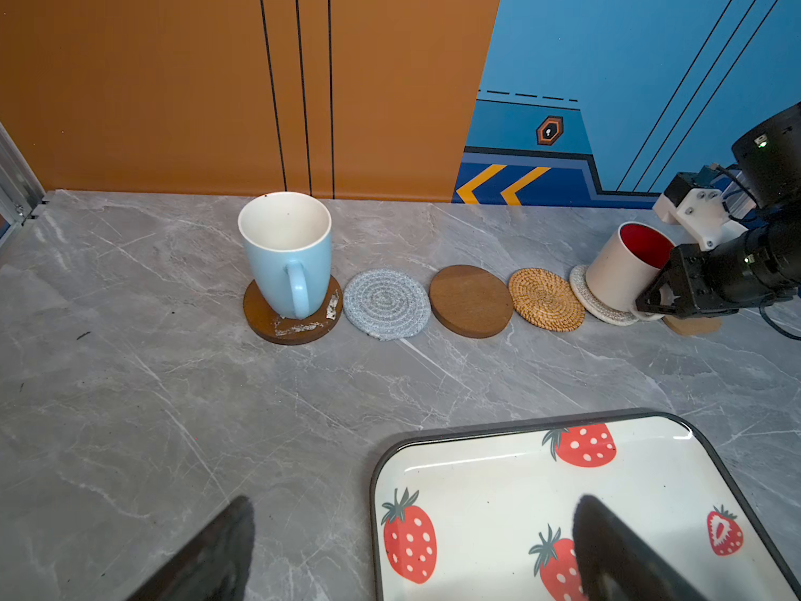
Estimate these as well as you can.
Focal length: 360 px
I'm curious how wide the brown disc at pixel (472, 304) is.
My estimate is 10.7 centimeters.
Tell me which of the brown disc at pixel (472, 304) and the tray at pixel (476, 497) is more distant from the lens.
Looks like the brown disc.
